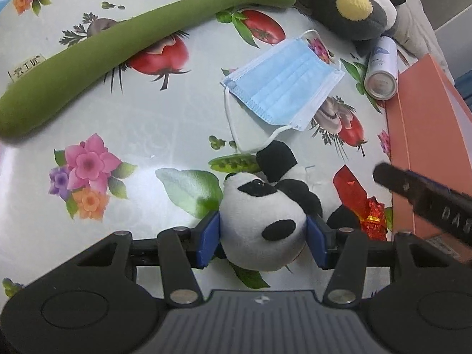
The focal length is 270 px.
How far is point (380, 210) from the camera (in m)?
0.299
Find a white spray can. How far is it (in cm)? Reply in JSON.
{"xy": [380, 83], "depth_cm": 40.9}
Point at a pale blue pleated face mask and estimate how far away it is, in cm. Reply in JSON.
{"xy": [285, 84], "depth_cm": 29.5}
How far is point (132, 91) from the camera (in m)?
0.189
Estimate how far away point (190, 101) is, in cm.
21.8
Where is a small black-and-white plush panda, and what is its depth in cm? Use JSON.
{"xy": [263, 217], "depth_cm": 13.1}
